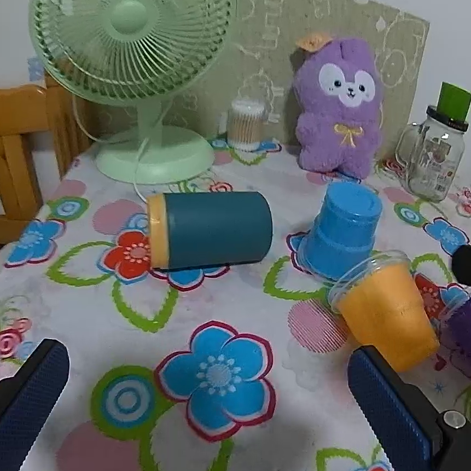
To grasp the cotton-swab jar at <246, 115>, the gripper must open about 2.2in.
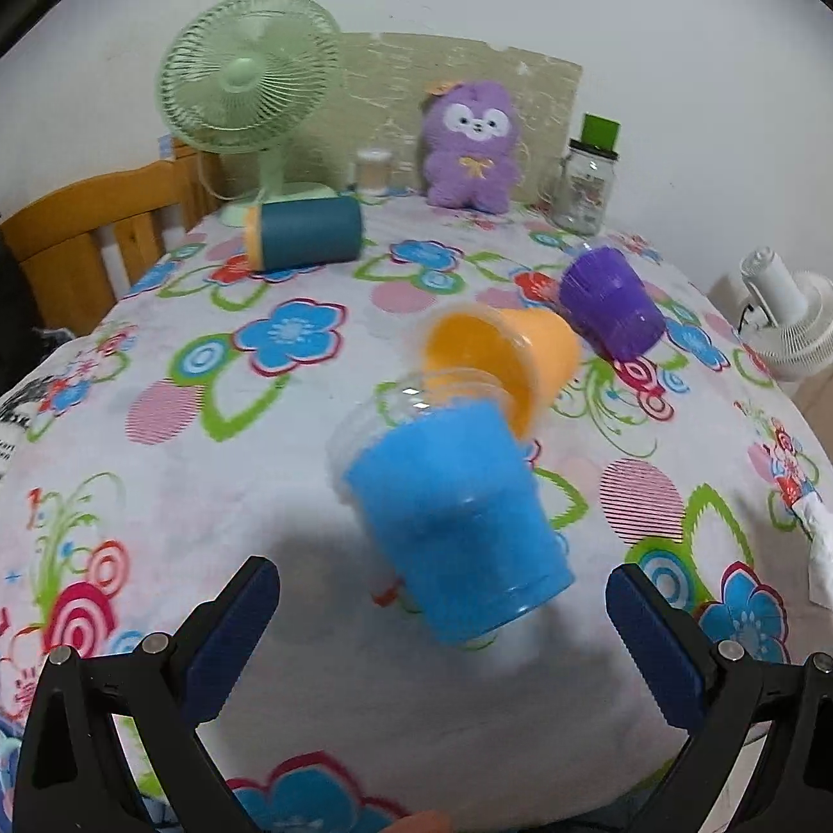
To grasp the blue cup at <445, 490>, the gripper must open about 2.2in.
